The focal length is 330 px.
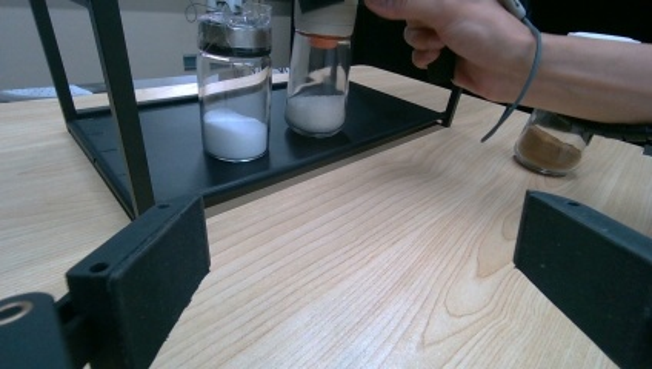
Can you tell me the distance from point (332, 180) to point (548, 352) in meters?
0.200

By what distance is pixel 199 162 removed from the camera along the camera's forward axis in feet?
0.987

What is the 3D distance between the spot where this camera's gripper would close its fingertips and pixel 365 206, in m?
0.172

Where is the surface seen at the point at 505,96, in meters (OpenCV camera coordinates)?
(0.152, -0.075, 0.282)

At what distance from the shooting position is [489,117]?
54.9cm

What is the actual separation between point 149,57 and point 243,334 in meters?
1.622

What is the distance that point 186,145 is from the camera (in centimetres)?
32.8

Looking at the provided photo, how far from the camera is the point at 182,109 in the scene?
0.405m

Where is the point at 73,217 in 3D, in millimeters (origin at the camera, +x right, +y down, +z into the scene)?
(-176, 23, 231)

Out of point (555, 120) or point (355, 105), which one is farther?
point (355, 105)

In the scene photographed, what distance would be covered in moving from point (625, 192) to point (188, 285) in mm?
456

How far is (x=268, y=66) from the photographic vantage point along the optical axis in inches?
11.07

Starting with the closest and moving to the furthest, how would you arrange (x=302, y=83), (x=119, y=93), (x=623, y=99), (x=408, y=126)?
(x=119, y=93), (x=623, y=99), (x=302, y=83), (x=408, y=126)

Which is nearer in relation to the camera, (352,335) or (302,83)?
(352,335)

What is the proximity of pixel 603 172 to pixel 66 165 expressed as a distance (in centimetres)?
57.4

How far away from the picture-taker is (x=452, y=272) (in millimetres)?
225

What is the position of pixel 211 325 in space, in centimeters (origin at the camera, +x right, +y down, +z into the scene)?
(-5.9, 7.2, 17.1)

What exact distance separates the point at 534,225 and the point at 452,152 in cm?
33.2

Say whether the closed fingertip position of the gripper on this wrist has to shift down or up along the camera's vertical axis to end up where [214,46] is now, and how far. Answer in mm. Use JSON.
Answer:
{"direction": "up", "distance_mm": 112}

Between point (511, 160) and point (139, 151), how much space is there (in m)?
0.393

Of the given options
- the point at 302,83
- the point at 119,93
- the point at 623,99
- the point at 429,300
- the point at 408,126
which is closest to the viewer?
the point at 119,93

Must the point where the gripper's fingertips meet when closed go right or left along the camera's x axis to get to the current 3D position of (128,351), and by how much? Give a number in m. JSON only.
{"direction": "left", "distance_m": 0.045}

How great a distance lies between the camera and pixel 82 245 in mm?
209

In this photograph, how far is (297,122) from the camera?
0.370m

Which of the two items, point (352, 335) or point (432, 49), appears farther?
point (432, 49)

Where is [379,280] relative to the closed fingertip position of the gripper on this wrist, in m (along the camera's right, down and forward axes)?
(0.024, 0.053, 0.099)

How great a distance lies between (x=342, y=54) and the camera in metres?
0.341
